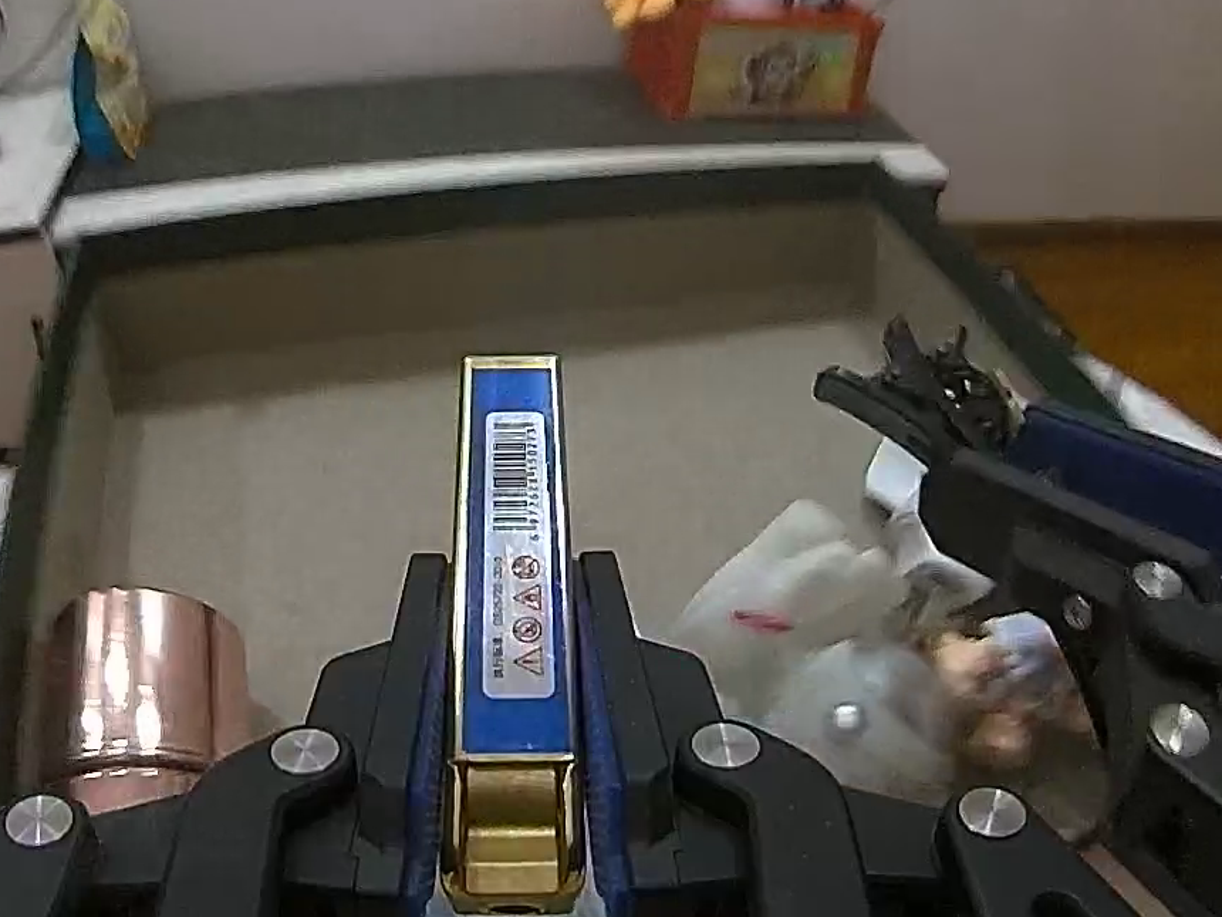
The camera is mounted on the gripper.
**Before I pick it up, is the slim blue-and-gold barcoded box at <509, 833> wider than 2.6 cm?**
no

